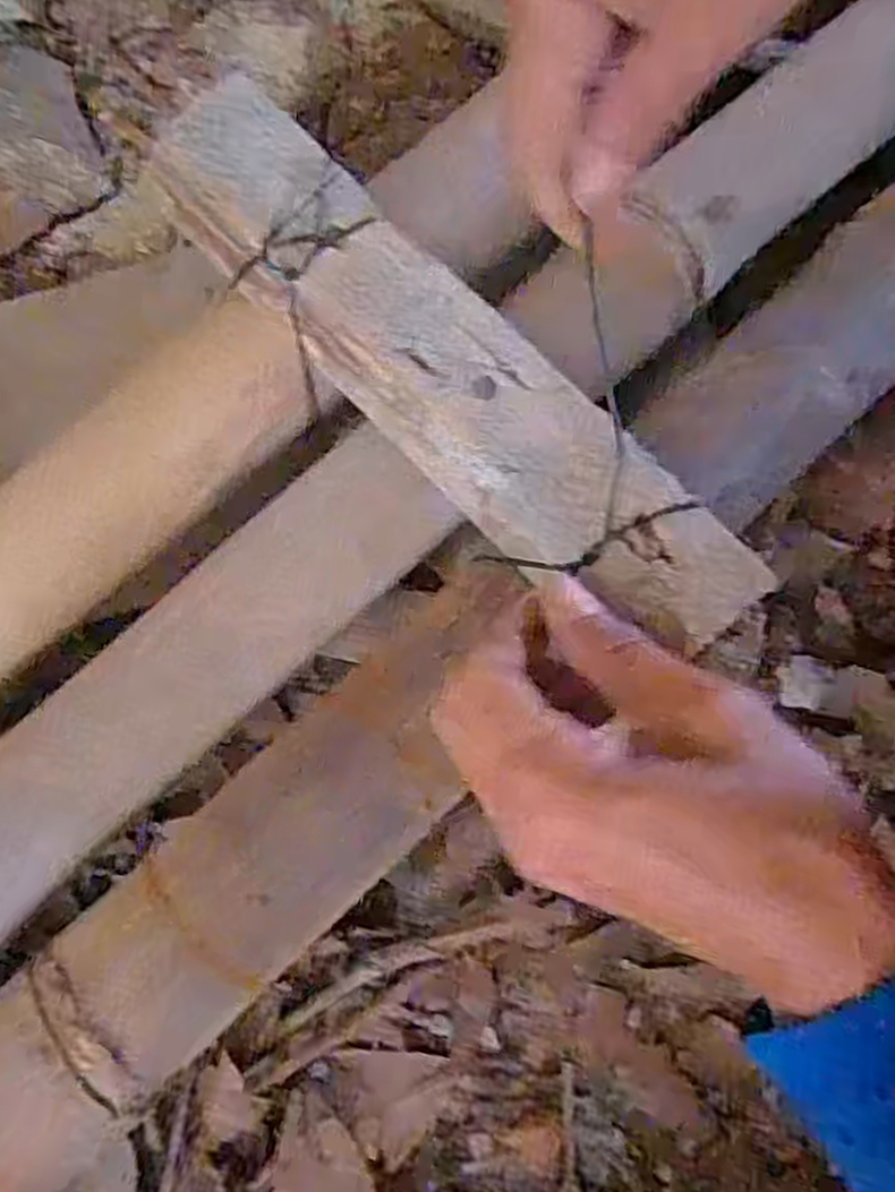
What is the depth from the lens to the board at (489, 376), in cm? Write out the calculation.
Edges: (169, 124), (718, 636)
True size parallel to the image plane: about 27.4 cm
Size in pixels = sqrt((718 - 169)^2 + (636 - 124)^2) = 751 px
Focal length: about 880 px
Depth = focal length * true size / size in pixels = 880 * 27.4 / 751 = 32.1 cm
